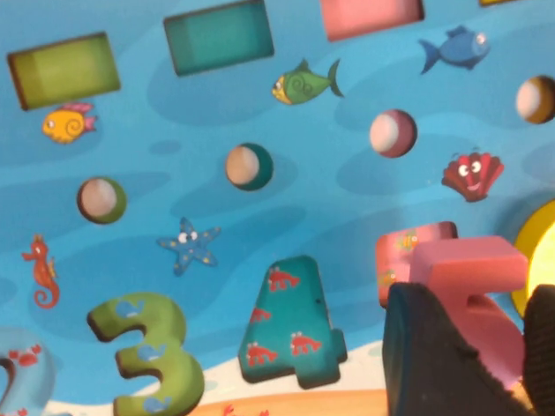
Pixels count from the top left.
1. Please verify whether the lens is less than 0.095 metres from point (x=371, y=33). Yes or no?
no
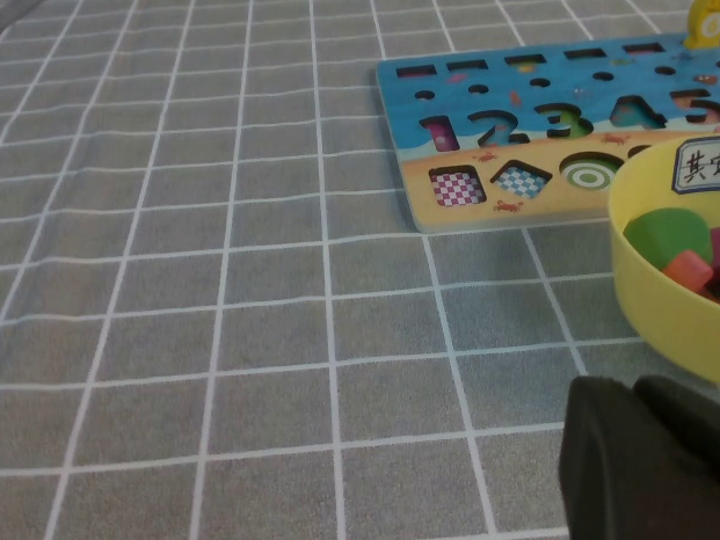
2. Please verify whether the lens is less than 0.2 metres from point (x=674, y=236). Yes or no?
no
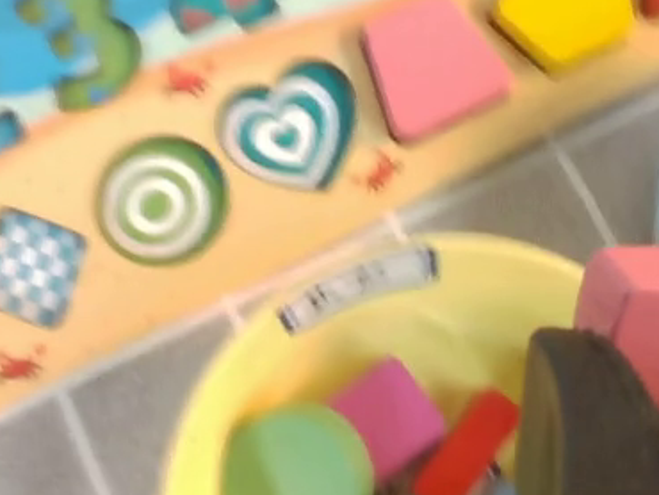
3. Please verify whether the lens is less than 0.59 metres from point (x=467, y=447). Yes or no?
yes
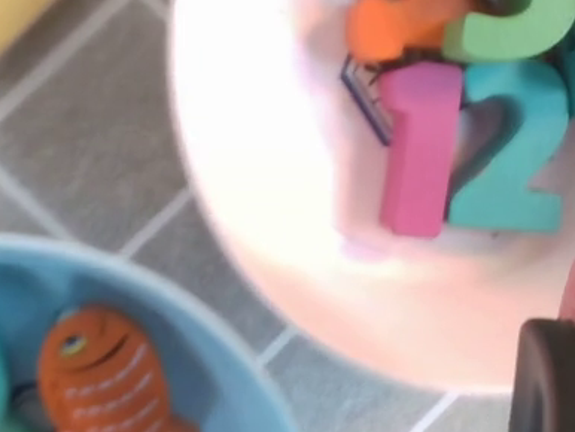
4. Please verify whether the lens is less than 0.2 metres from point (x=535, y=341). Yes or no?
yes
